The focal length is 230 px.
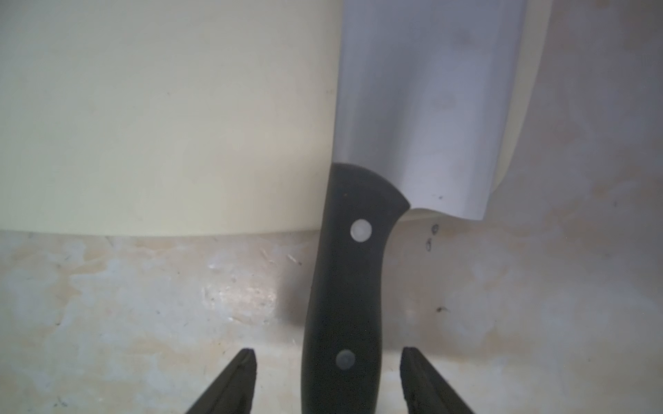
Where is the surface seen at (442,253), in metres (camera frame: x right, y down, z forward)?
(0.049, 0.016, 0.101)

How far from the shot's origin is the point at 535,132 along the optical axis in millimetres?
90

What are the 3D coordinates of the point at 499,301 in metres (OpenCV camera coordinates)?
(0.076, 0.036, 0.103)

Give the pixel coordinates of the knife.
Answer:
(423, 107)

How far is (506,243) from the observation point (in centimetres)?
9.9

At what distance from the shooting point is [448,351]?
0.356 ft

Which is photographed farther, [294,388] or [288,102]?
[294,388]

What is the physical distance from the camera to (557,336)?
105 mm

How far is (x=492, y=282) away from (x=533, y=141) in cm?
5.6

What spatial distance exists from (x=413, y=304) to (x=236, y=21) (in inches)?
5.12

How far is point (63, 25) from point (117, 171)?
54 mm

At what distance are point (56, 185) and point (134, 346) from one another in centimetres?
8.0

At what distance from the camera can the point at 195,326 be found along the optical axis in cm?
11.5

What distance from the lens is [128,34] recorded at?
90mm

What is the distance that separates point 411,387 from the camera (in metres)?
0.083

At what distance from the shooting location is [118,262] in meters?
0.111

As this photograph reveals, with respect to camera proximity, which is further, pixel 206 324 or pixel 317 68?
pixel 206 324
